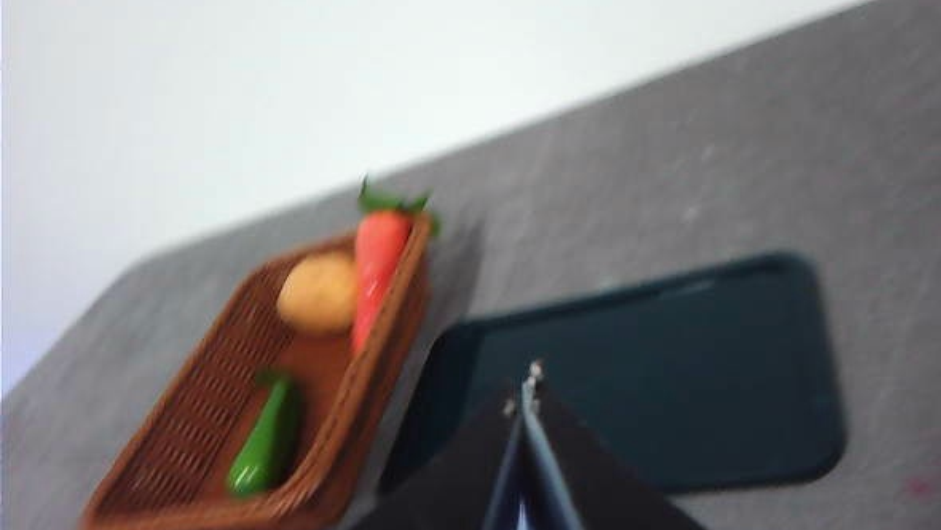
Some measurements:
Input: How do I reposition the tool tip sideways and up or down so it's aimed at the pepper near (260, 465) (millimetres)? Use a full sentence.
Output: The gripper is lined up with the pepper near (260, 465) once it moves 162 millimeters left and 208 millimeters down.
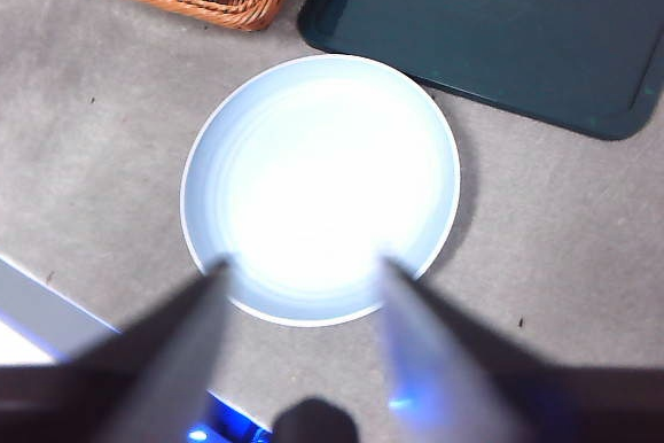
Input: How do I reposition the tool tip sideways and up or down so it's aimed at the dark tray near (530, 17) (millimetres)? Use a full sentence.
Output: The gripper is lined up with the dark tray once it moves 164 millimeters right and 35 millimeters up.
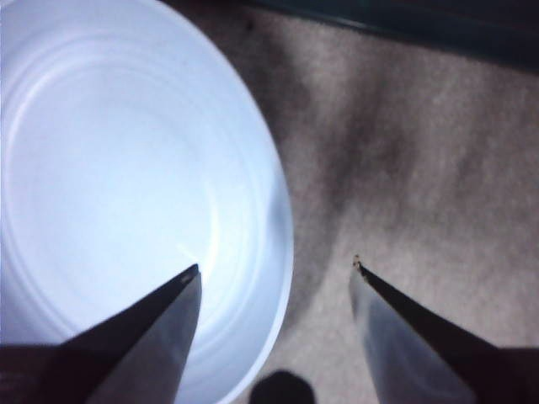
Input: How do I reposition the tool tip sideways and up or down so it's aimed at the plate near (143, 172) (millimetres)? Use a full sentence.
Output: The gripper is lined up with the plate once it moves 62 millimeters left and 21 millimeters up.
